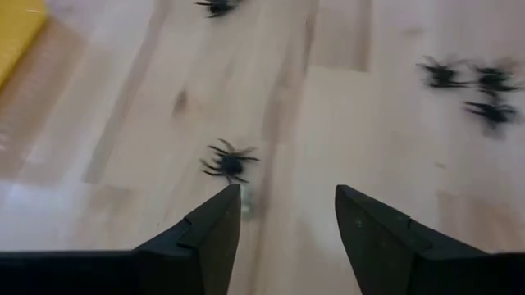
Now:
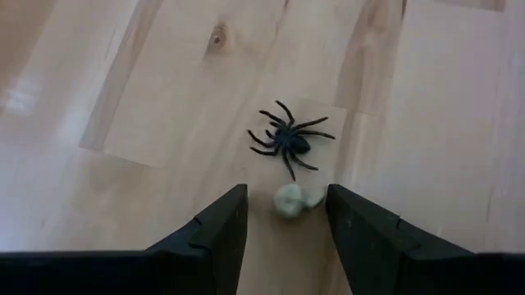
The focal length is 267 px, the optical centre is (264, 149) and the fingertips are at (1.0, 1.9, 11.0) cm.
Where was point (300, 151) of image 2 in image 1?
[238, 170]
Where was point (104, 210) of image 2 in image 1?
[100, 226]
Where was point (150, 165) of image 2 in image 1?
[134, 190]
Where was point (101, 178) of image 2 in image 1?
[98, 203]
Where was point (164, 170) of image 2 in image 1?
[144, 193]
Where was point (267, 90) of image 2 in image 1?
[214, 132]
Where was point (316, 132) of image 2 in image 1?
[248, 157]
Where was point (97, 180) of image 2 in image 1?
[95, 205]
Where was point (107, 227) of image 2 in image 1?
[102, 240]
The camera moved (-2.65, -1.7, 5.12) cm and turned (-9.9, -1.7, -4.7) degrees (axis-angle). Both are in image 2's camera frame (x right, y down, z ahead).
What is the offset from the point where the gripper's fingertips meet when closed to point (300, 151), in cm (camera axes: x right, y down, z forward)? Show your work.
Match in image 1: (238, 170)
Lens distortion: small
With the camera's turn undone = (238, 170) rotated by (9.9, 1.7, 4.7) degrees = (246, 122)
Parallax in x = 246 - 300 = -54 px
Pixels from centre = 246 - 264 = -18 px
Depth = (focal length × move right - pixels from centre × move ahead) / parallax = (267 × (-2.65) - (-18) × 5.12) / (-54) = (-707.55 - (-92.16)) / (-54) = -615.39 / (-54) = 11.4 cm
Right of the camera = (x - centre x) × depth / focal length = (300 - 264) × 11.4 / 267 = 1.5 cm
Down from the camera = (y - centre y) × depth / focal length = (151 - 149) × 11.4 / 267 = 0.1 cm
Offset = (right, down, depth) - fingertips = (1.5, 0.1, 11.4) - (1.0, 1.9, 11.0) = (0.5, -1.8, 0.4) cm
Would closing now pinch that exact spot? maybe
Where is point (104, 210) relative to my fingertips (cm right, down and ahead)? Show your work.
Match in image 1: (100, 226)
Lens distortion: small
With the camera's turn undone = (100, 226) rotated by (9.9, 1.7, 4.7) degrees = (112, 165)
Parallax in y = 165 - 210 = -45 px
Pixels from centre = 165 - 149 = 16 px
Depth = (focal length × move down - pixels from centre × move ahead) / parallax = (267 × (-1.7) - 16 × 5.12) / (-45) = (-453.9 - 81.92) / (-45) = -535.82 / (-45) = 11.9 cm
Right of the camera = (x - centre x) × depth / focal length = (104 - 264) × 11.9 / 267 = -7.1 cm
Down from the camera = (y - centre y) × depth / focal length = (210 - 149) × 11.9 / 267 = 2.7 cm
Offset = (right, down, depth) - fingertips = (-7.1, 2.7, 11.9) - (1.0, 1.9, 11.0) = (-8.1, 0.8, 0.9) cm
Would closing now pinch that exact spot? no
